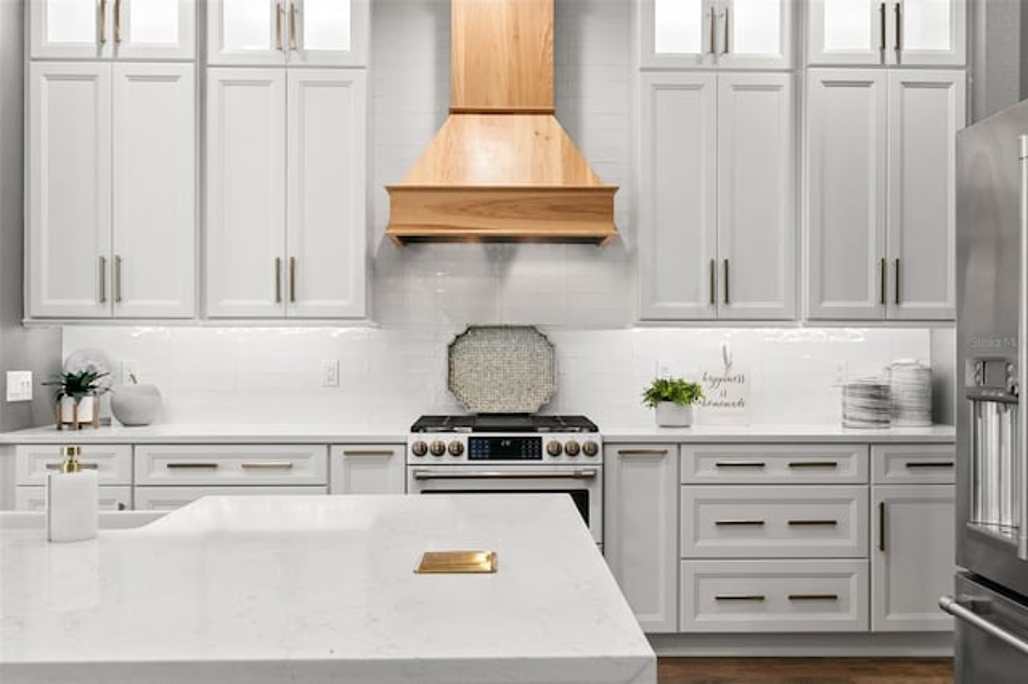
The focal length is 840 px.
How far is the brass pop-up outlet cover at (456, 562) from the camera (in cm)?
145.5
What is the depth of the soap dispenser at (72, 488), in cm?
158.2
